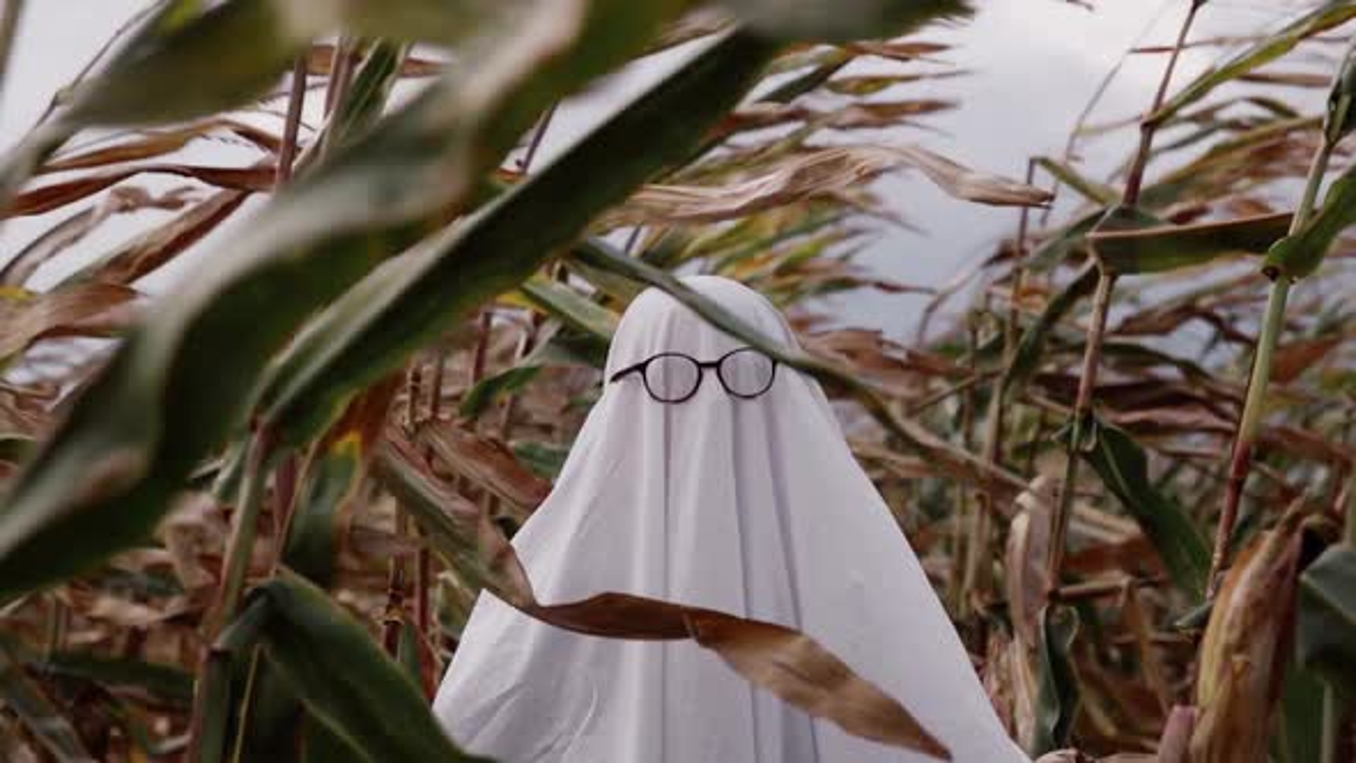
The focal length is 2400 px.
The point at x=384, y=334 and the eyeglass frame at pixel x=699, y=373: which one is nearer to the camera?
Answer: The point at x=384, y=334
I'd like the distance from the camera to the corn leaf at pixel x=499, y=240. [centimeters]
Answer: 142.7 centimeters
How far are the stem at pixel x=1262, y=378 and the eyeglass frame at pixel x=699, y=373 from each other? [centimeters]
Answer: 56.5 centimeters
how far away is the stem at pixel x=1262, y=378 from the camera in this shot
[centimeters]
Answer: 204.0 centimeters
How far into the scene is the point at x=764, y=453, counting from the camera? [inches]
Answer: 91.1 inches
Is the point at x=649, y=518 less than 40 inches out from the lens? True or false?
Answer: False
